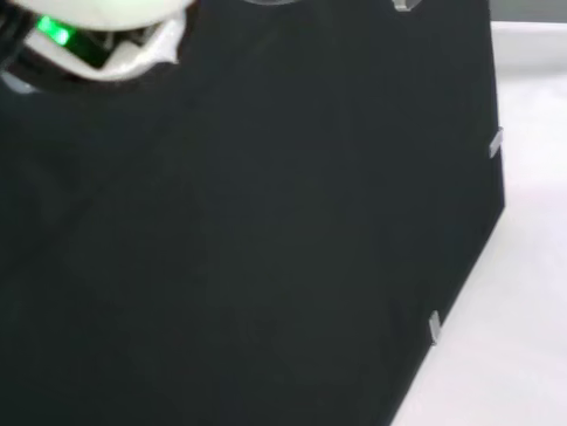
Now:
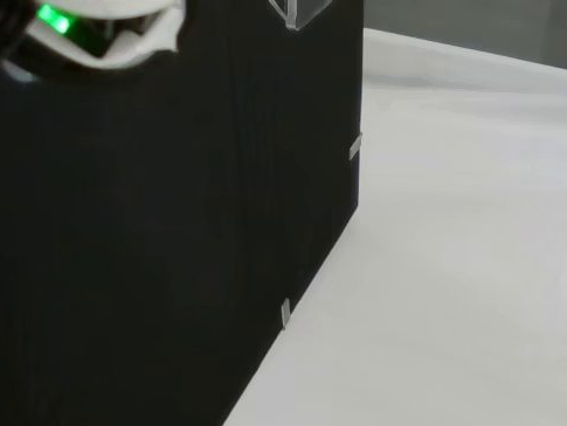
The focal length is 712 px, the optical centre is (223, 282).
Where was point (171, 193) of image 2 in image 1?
[296, 212]
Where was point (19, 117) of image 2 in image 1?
[137, 151]
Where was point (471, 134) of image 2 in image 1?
out of view
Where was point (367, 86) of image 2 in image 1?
[500, 74]
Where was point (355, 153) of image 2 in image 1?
[497, 150]
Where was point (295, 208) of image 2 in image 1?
[433, 215]
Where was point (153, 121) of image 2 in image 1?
[271, 140]
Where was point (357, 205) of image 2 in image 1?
[504, 206]
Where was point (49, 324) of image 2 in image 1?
[185, 354]
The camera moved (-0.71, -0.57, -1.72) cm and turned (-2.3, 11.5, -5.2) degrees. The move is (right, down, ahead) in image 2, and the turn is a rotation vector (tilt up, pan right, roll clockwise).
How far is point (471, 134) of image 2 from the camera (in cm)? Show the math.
In image 1: out of view, so can't triangulate
Estimated depth ≈ 120.2 cm
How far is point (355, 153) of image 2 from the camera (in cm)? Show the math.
In image 1: (497, 150)
Lens distortion: small
Without the rotation = (497, 150) rotated by (2.3, -11.5, 5.2) degrees = (356, 146)
Parallax in y = 146 − 153 = -7 px, too small to triangulate
Estimated depth ≈ 102.5 cm
